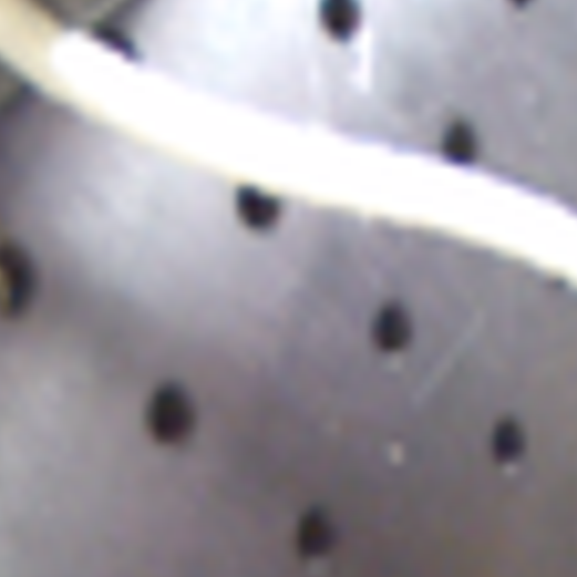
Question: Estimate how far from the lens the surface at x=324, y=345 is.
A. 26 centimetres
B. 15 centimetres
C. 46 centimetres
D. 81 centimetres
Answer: B

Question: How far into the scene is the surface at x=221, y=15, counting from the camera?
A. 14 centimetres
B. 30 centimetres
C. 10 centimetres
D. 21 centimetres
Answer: A

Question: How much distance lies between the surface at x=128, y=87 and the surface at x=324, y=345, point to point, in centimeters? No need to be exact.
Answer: 4 centimetres

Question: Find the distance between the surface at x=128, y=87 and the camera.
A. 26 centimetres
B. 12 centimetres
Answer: B

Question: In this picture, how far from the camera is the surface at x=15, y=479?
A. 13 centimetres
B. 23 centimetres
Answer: A

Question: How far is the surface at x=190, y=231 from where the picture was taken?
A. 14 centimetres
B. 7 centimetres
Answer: A

